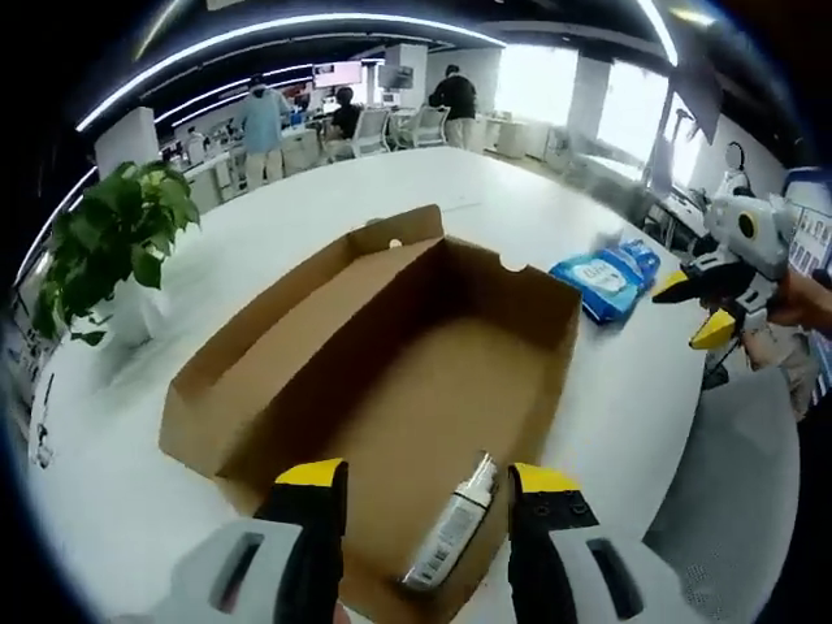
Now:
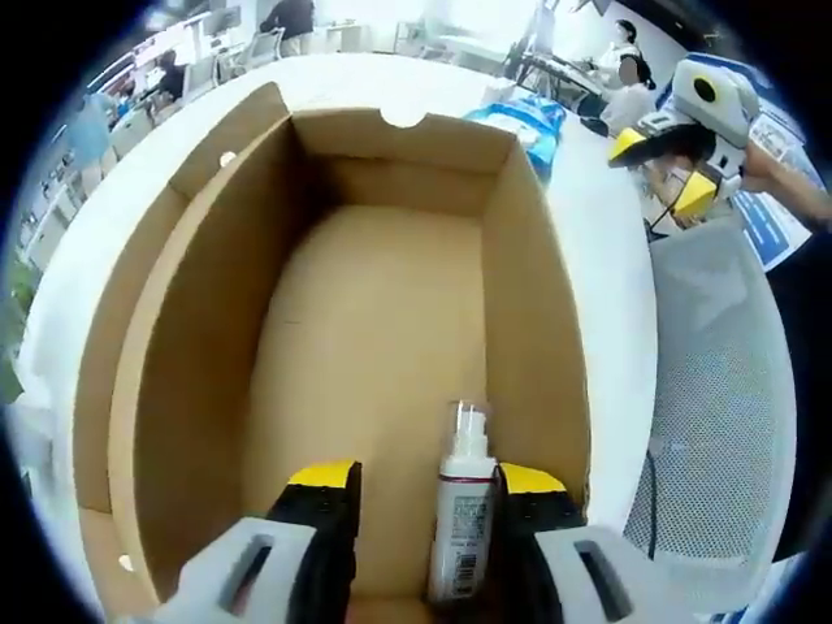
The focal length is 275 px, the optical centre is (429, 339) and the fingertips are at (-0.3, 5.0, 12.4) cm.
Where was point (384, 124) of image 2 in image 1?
[499, 265]
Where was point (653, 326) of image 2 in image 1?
[676, 460]
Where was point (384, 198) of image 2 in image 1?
[493, 314]
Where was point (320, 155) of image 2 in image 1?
[457, 269]
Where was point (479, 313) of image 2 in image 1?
[520, 422]
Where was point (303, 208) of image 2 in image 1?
[436, 301]
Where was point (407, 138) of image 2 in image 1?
[513, 278]
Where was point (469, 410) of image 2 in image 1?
[489, 460]
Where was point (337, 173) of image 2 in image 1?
[465, 286]
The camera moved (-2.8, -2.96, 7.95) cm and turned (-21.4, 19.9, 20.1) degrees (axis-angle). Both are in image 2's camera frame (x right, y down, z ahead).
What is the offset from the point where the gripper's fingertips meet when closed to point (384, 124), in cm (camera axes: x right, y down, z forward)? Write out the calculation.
Same point in image 1: (499, 265)
Lens distortion: too large to triangulate
Estimated depth: about 13.3 cm
Right of the camera: about -2.9 cm
Down from the camera: about -13.6 cm
Offset = (right, down, depth) - fingertips = (-2.9, -13.6, 13.3) - (-0.3, 5.0, 12.4) = (-2.6, -18.6, 0.9) cm
Would the fingertips close on that exact spot? no
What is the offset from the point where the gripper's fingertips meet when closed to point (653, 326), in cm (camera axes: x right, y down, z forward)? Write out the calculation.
Same point in image 1: (676, 460)
Lens distortion: too large to triangulate
Estimated depth: about 22.0 cm
Right of the camera: about 23.8 cm
Down from the camera: about -1.3 cm
Offset = (right, down, depth) - fingertips = (23.8, -1.3, 22.0) - (-0.3, 5.0, 12.4) = (24.1, -6.3, 9.6) cm
Would the fingertips close on that exact spot? no
